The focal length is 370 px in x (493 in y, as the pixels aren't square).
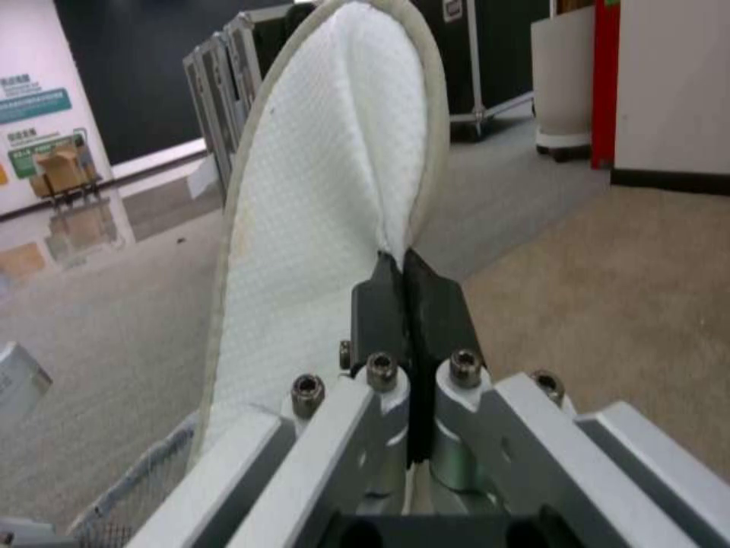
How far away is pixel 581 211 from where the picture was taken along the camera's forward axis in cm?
123.4

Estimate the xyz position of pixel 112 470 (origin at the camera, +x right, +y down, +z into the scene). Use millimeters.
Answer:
(-574, 342, 827)

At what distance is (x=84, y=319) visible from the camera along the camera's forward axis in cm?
155.3

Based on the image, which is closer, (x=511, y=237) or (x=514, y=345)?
(x=514, y=345)

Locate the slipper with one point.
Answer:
(319, 191)

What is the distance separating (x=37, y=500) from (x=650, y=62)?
188.7cm

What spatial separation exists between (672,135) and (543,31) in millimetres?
658

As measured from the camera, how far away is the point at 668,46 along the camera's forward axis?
1.118m

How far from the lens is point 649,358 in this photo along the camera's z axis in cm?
68.1

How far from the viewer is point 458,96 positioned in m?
2.324

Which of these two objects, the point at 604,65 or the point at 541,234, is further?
the point at 604,65

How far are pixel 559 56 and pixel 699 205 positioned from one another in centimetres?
75.8

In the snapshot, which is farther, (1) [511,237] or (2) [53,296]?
(2) [53,296]

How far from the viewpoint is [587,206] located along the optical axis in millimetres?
1253

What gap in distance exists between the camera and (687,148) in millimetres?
1133

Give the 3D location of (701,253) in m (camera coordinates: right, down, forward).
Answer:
(0.818, -0.029, 0.886)

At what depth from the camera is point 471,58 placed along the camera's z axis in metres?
2.188

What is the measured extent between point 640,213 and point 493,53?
4.674 ft
